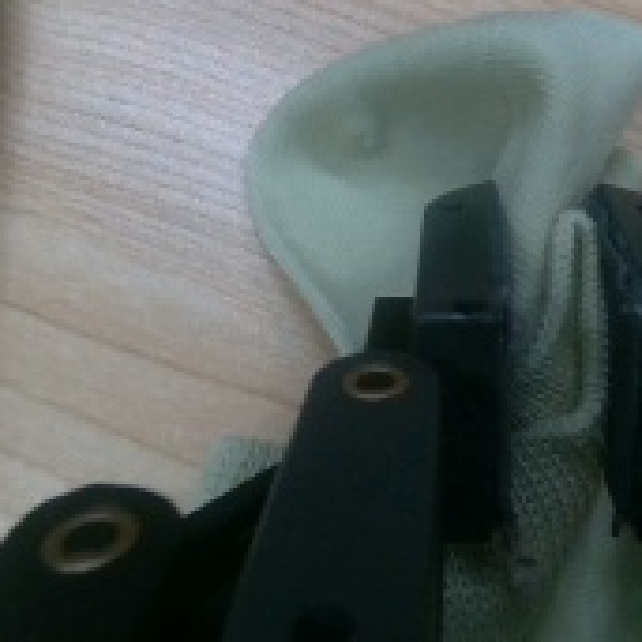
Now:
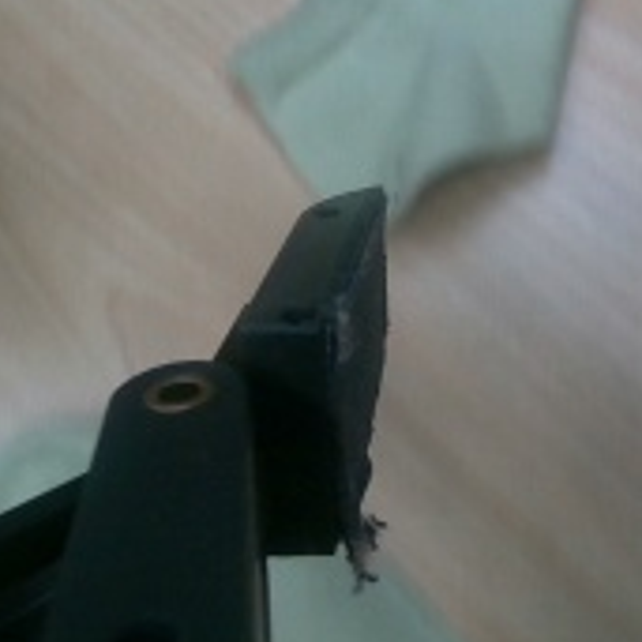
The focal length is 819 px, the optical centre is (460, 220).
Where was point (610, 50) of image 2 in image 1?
[45, 264]
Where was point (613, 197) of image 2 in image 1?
hidden
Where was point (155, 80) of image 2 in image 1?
out of view
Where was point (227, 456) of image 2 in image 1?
on the gripper
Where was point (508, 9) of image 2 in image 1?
out of view
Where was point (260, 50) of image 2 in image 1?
out of view
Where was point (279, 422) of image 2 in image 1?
on the gripper
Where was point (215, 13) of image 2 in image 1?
out of view
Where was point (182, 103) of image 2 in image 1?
out of view
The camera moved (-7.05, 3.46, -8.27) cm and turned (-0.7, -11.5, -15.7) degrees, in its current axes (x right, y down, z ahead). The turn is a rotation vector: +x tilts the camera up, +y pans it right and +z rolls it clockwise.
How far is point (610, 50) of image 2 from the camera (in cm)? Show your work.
In image 1: (45, 264)
Lens distortion: small
Without the rotation = (45, 264) rotated by (0.7, 11.5, 15.7) degrees = (238, 167)
Parallax in x = 238 - 610 = -372 px
Pixels from centre = 238 - 460 = -222 px
Depth = (focal length × move right - pixels from centre × move ahead) / parallax = (819 × (-7.05) - (-222) × (-8.27)) / (-372) = (-5773.95 - 1835.94) / (-372) = -7609.89 / (-372) = 20.5 cm
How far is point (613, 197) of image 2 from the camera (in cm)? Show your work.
In image 1: hidden, so can't triangulate
Depth by eye ≈ 18.8 cm
